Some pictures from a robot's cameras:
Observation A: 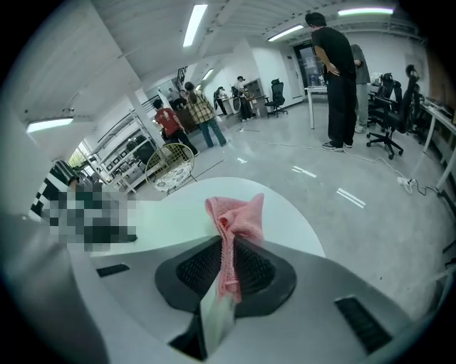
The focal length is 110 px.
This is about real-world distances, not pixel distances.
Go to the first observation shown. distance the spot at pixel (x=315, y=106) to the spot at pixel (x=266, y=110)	6 feet
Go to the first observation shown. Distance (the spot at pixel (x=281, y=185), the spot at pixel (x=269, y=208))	3 feet
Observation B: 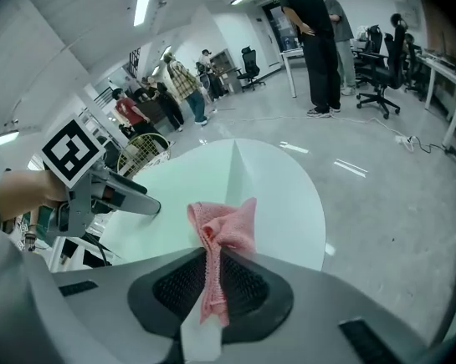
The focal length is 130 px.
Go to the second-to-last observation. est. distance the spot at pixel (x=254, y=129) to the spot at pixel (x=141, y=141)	10 feet
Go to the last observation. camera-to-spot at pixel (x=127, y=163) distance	8 feet
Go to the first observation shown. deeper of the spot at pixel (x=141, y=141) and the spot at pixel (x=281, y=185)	The spot at pixel (x=141, y=141)
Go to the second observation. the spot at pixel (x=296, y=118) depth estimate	5 feet
